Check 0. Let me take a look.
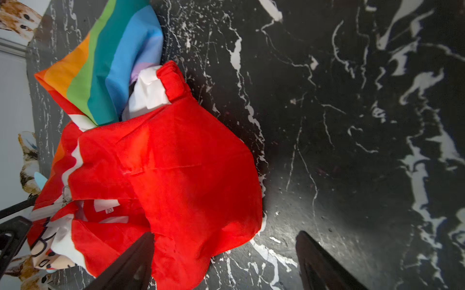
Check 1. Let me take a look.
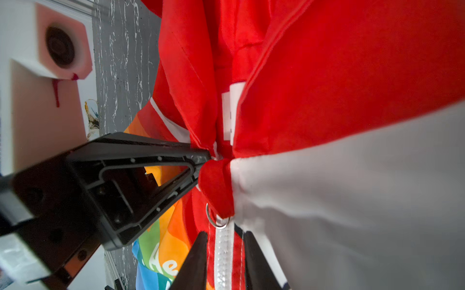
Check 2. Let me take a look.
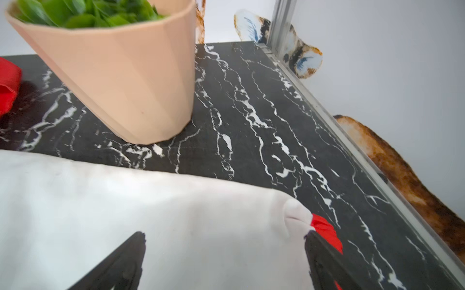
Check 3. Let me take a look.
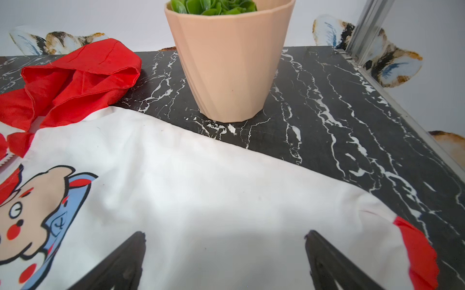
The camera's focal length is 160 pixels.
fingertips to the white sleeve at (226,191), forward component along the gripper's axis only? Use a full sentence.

The gripper's remaining advance to be level with the white sleeve at (226,191) is 0.064 meters.

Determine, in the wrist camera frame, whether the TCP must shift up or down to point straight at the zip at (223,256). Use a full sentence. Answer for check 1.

In the gripper's camera frame, the direction toward the zip at (223,256) is down.

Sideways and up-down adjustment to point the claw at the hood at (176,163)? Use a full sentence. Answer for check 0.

Aiming the tool tip at the hood at (176,163) without moving forward requires 0.041 meters to the left and 0.019 meters up.

